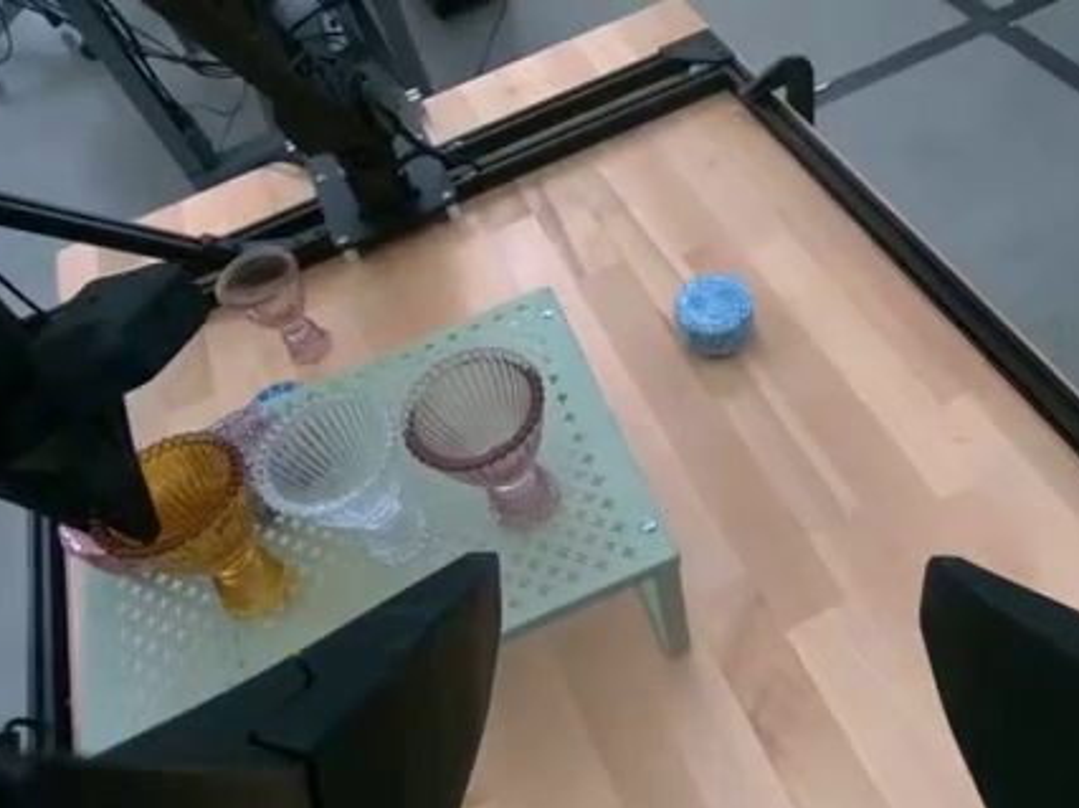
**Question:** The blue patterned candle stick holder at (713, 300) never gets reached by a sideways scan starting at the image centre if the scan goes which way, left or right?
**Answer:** Left

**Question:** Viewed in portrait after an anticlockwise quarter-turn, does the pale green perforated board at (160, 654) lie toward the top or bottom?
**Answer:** Bottom

